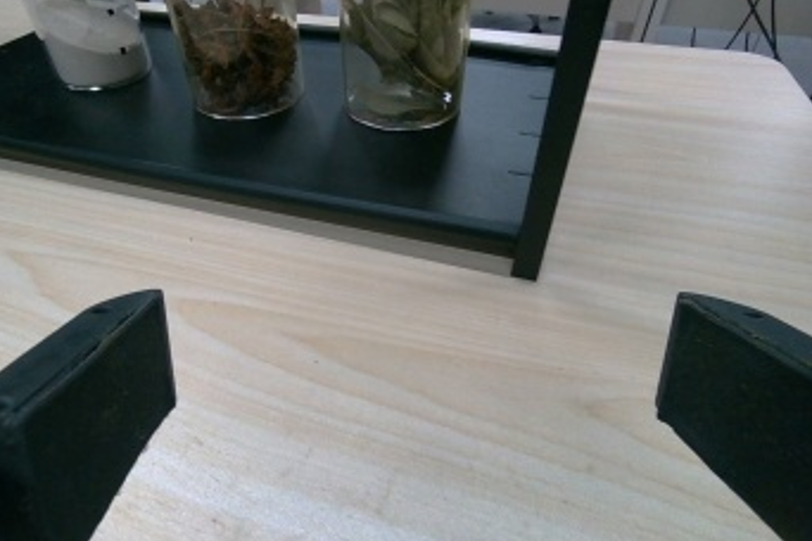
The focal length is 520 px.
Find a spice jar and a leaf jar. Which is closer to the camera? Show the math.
Spice jar: at (84, 17), depth ≈ 28.8 cm
Leaf jar: at (404, 24), depth ≈ 23.5 cm
Compare the depths: 23.5 < 28.8
Closer: leaf jar
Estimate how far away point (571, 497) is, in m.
0.139
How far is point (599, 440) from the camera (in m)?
0.151
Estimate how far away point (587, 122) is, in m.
0.295
